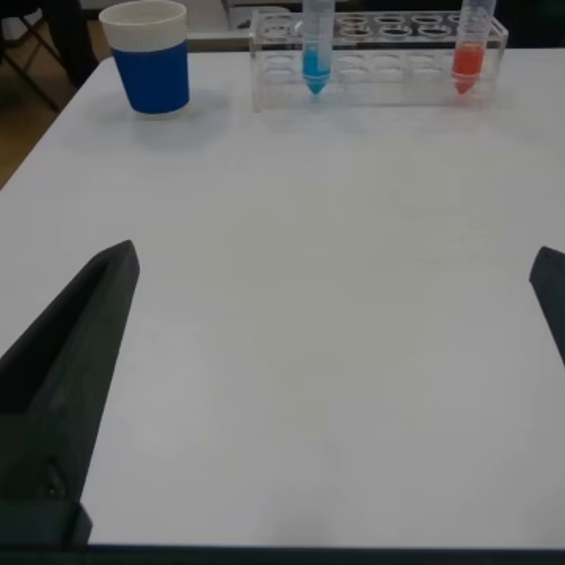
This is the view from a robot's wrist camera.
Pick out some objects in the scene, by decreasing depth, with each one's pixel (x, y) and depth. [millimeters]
1. clear plastic tube rack: [379, 58]; 526 mm
2. tube with blue liquid: [319, 79]; 487 mm
3. tube with red liquid: [474, 25]; 459 mm
4. blue and white paper cup: [146, 40]; 434 mm

